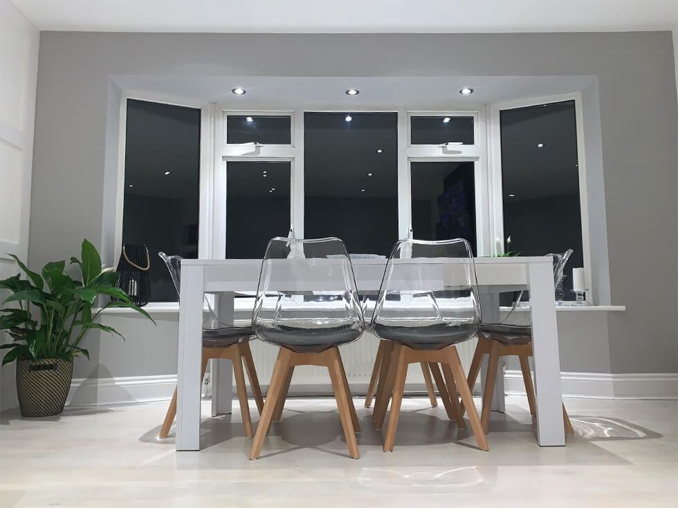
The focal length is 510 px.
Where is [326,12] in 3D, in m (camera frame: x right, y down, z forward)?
(-0.08, -1.52, 3.20)

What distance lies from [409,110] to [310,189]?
0.97 m

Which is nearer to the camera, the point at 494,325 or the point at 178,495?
the point at 178,495

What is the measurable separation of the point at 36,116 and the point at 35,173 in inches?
15.0

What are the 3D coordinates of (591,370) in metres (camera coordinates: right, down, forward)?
(1.62, 0.75, 3.25)

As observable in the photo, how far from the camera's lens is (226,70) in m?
3.39

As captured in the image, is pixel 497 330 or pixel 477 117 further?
pixel 477 117

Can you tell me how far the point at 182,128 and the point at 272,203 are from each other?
0.86m

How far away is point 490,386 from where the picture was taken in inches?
87.8

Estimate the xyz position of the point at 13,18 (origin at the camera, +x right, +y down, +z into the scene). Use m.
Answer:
(-1.96, -1.42, 3.06)

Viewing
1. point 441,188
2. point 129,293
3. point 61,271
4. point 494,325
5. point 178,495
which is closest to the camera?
point 178,495

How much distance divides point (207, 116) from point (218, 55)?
1.78 ft

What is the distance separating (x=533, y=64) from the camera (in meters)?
3.40

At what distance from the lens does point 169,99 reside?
369 cm

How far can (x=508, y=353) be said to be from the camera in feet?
7.30

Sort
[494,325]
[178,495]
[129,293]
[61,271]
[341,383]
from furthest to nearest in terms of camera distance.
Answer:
[129,293], [61,271], [494,325], [341,383], [178,495]

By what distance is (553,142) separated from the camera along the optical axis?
374 cm

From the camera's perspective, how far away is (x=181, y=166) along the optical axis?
3.74 metres

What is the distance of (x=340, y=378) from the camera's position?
1932mm

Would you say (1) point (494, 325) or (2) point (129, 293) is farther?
(2) point (129, 293)

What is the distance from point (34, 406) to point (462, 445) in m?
2.21

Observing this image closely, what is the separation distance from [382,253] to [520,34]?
177cm

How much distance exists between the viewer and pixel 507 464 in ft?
5.76
